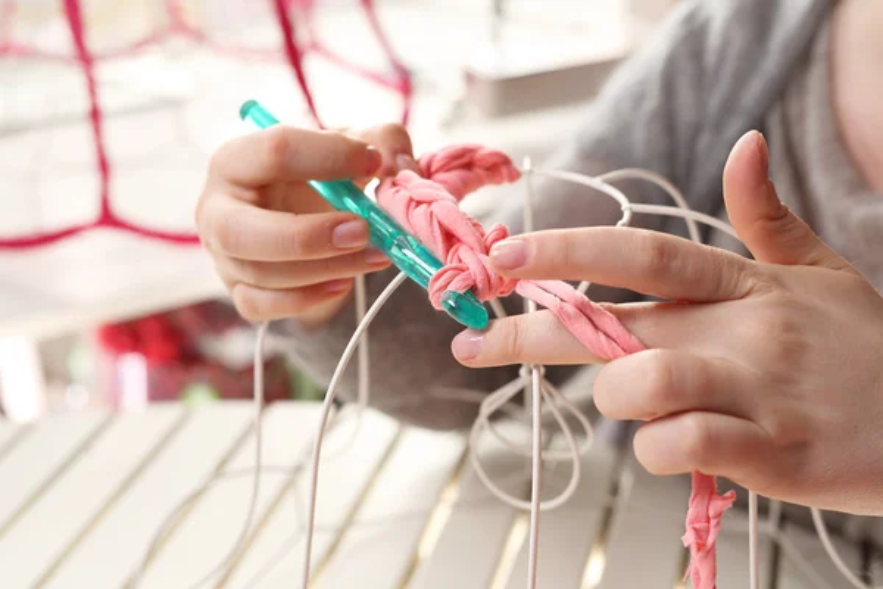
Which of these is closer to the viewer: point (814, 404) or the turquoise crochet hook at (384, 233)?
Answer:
Point (814, 404).
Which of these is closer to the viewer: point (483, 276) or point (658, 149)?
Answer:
Point (483, 276).
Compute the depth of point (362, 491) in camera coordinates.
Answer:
Around 593 mm.
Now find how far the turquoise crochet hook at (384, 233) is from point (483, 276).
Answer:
Around 62 mm.
